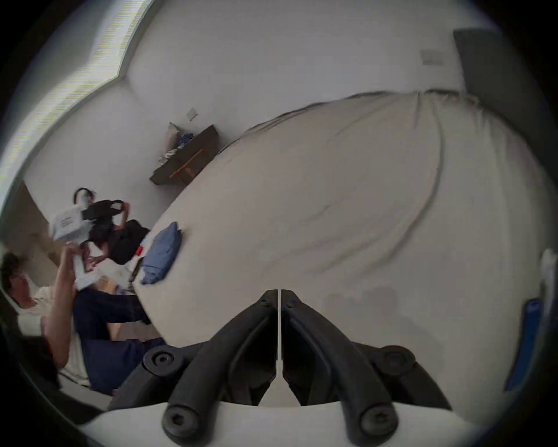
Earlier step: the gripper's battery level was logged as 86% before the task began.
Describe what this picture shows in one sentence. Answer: A black gripper points toward a wide surface covered with a pale, wrinkled cloth, with a folded blue item near its left edge and people and clutter at the far left.
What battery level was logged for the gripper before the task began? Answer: The logged battery level was 86%.
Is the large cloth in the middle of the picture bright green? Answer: No, the cloth is a pale beige or off-white.
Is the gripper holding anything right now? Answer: No, the gripper doesn't appear to be holding anything.
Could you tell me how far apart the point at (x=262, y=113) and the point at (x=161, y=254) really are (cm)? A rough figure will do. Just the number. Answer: 134
